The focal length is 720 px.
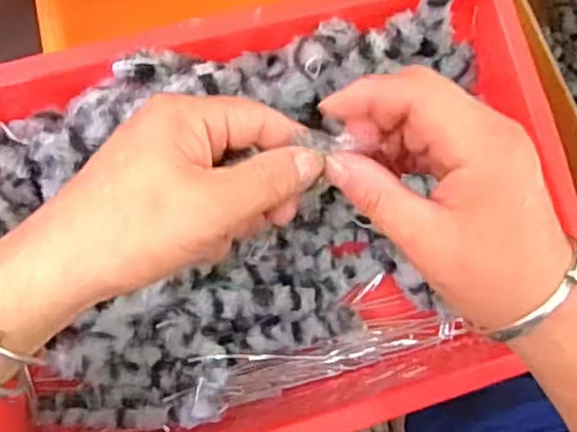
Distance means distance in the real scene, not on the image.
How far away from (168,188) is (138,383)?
0.652ft

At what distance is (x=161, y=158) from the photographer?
0.284 meters

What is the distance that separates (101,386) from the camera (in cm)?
43.4

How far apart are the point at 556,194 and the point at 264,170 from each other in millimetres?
218

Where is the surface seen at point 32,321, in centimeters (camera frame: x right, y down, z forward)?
(-9.9, 4.1, 27.2)

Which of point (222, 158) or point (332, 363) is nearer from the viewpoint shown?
point (222, 158)

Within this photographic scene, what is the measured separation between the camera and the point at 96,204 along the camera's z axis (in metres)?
0.272

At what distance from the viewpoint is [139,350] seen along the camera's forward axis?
0.443 m

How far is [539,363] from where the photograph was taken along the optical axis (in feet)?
1.044

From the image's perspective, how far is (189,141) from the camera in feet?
0.960

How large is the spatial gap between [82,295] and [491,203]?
0.552 feet

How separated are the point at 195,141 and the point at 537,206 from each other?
0.142m

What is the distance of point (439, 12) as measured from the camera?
42.9cm

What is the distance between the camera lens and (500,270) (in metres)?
0.305

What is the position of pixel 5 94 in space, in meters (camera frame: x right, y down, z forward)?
(-0.165, -0.071, 0.411)

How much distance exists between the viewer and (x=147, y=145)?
28.4cm

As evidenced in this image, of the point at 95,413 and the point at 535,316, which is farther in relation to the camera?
the point at 95,413

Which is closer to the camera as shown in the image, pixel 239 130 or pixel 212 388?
pixel 239 130

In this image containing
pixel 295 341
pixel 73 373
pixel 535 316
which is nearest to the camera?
pixel 535 316

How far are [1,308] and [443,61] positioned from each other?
31.5 cm

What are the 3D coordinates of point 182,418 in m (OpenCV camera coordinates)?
(-0.063, 0.121, 0.421)

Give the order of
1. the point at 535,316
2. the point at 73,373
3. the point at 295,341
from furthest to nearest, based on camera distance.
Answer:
the point at 295,341 > the point at 73,373 > the point at 535,316

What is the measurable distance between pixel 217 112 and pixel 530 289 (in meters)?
0.150
